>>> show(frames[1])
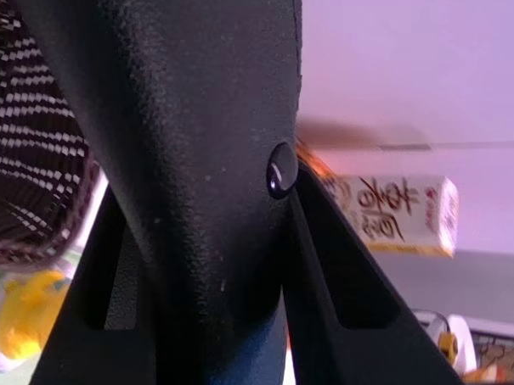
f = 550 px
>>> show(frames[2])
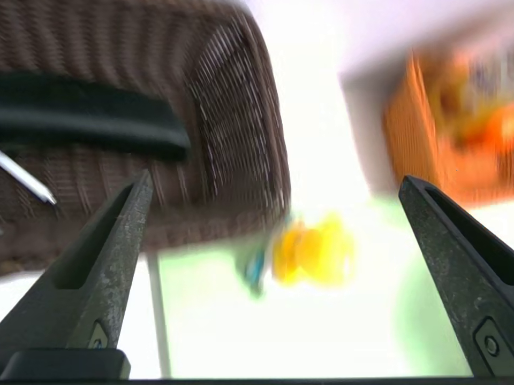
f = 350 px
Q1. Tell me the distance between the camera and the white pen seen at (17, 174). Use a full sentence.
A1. From the lens, the white pen seen at (17, 174) is about 261 millimetres away.

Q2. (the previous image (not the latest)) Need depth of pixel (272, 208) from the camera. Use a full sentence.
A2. Pixel (272, 208) is at a depth of 91 millimetres.

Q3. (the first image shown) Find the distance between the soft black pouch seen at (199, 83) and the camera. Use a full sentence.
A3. The distance between the camera and the soft black pouch seen at (199, 83) comes out to 65 millimetres.

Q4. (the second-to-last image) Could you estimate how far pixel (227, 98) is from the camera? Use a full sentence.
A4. Looking through the camera, pixel (227, 98) is about 71 millimetres away.

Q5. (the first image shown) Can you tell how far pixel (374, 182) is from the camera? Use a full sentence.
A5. Measured from the camera, pixel (374, 182) is 487 millimetres away.

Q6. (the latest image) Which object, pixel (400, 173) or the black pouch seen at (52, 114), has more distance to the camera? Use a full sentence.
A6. Seen from the camera, of pixel (400, 173) and the black pouch seen at (52, 114) the further one is pixel (400, 173).

